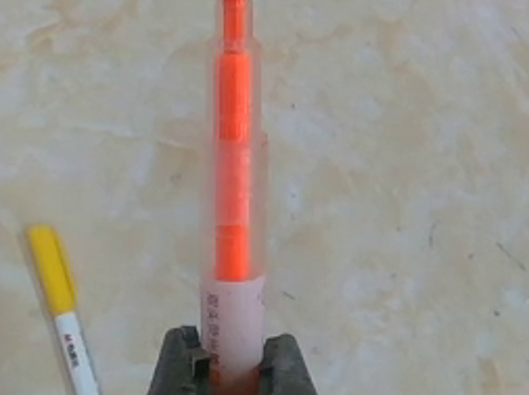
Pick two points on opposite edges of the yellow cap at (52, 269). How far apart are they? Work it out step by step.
Actual size ≈ 4.1 cm
Edge pixels: (40, 226), (65, 312)
Size in pixels = √((65 − 40)² + (312 − 226)²) = 90 px
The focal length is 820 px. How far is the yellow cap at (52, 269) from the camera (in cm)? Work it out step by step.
Distance from the camera = focal length × actual size / size in pixels = 820 × 4.1 / 90 = 37.4 cm
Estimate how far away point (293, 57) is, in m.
0.470
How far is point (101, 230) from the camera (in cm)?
39.3
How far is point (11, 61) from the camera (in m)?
0.402
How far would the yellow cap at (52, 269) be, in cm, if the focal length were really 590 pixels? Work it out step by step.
Distance from the camera = focal length × actual size / size in pixels = 590 × 4.1 / 90 = 26.9 cm
